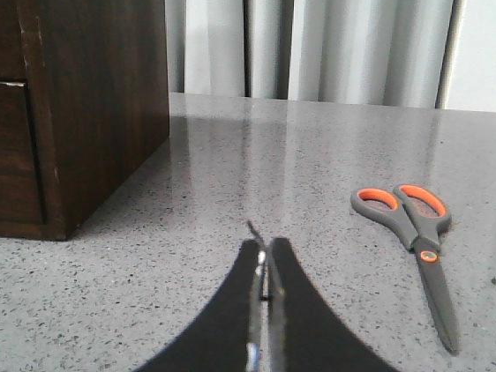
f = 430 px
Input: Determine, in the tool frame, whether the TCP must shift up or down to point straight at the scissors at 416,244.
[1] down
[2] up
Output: 1
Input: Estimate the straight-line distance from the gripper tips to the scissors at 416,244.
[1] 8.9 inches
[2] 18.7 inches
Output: 1
